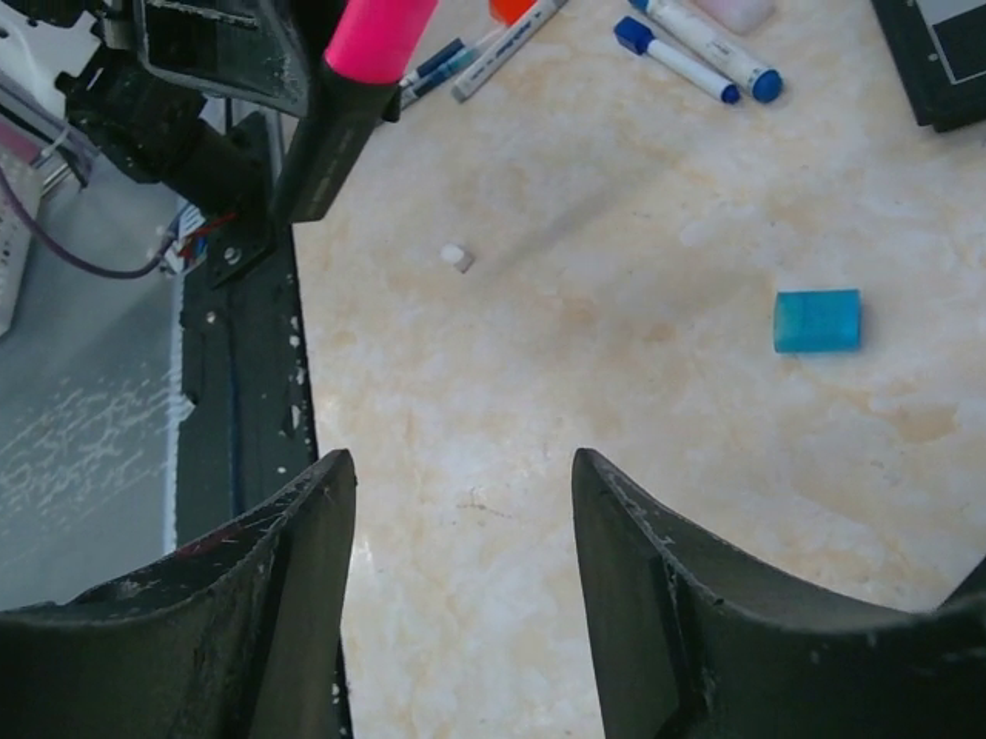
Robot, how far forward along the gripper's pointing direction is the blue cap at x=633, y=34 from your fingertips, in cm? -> 32.5 centimeters
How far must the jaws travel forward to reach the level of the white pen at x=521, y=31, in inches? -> 15.6 inches
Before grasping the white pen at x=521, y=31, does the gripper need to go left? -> no
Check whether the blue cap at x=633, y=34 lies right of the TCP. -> yes
